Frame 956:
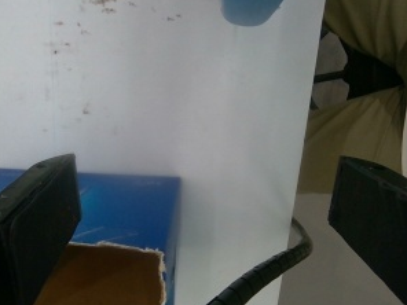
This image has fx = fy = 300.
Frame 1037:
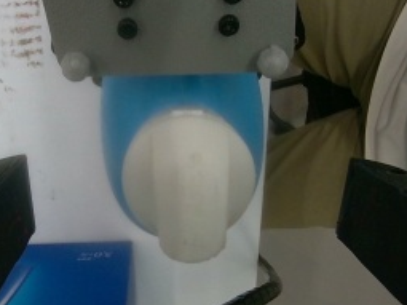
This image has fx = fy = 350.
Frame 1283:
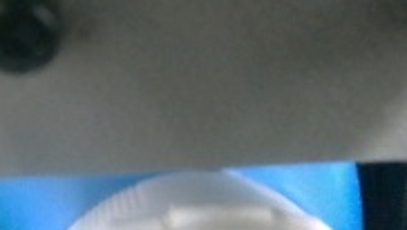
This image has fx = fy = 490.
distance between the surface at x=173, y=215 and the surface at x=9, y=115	28 millimetres
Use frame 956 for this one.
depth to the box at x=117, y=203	275 millimetres
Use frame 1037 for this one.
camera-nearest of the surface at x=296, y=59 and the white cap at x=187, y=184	the white cap at x=187, y=184
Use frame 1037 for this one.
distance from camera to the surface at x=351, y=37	466 millimetres
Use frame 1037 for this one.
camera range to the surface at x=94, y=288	286 millimetres
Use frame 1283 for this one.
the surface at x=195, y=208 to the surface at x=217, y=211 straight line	3 millimetres
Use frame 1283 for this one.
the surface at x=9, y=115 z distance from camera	44 millimetres
